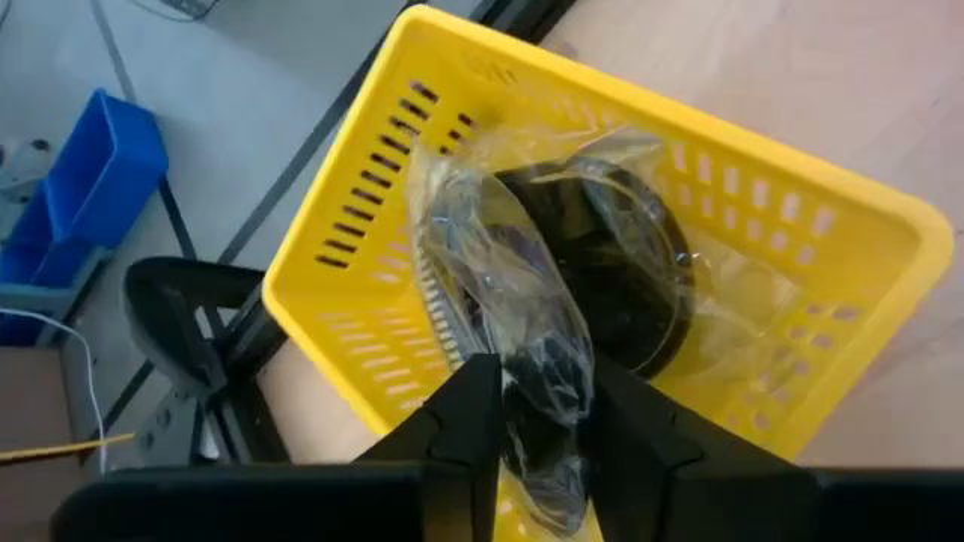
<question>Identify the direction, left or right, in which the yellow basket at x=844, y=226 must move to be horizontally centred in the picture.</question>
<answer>left</answer>
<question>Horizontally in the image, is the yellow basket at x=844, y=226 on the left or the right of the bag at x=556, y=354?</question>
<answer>right</answer>
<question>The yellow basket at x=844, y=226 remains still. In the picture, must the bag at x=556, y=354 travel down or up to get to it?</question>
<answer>up</answer>
